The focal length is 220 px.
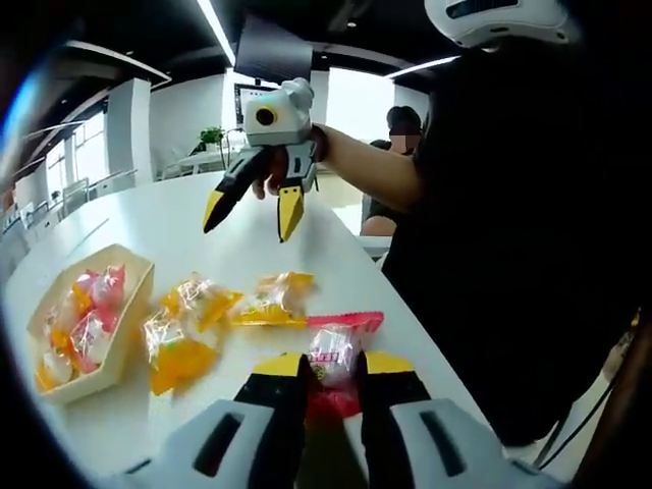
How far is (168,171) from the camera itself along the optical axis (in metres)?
2.025

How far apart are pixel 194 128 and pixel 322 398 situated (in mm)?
4316

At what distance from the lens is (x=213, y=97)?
8.930ft

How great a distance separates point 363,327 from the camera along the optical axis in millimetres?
115

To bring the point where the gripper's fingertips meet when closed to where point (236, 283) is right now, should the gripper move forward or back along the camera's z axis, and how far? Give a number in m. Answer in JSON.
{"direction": "forward", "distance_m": 0.052}

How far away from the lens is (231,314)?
13.8 cm

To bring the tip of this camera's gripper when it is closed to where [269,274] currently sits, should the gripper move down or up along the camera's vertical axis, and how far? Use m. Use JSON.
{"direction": "up", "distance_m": 0.026}

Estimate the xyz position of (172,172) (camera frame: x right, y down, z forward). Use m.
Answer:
(-2.003, -0.947, 2.014)

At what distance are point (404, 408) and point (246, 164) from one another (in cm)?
26.5

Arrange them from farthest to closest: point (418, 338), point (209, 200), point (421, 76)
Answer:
point (421, 76) > point (209, 200) > point (418, 338)

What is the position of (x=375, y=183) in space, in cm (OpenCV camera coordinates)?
(6.8, -10.2, 32.4)

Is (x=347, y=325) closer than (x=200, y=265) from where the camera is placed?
Yes

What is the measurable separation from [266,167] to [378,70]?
4816 mm

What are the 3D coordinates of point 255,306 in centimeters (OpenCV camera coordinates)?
(-5.1, 3.8, 13.2)

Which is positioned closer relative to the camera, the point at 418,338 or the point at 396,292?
the point at 418,338

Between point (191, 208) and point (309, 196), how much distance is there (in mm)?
245

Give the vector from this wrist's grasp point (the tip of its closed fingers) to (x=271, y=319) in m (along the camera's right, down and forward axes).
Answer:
(-0.036, -0.006, 0.002)

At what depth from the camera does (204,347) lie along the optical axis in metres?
0.105

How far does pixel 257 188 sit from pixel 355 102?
4.464 m

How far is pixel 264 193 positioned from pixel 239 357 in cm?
22.9

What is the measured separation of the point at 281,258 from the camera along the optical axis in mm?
218

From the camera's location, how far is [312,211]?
345mm

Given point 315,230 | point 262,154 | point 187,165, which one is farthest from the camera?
point 187,165

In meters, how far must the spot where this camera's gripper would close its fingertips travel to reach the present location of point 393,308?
0.064

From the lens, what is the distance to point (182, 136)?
2.777 metres

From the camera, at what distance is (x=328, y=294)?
0.174m
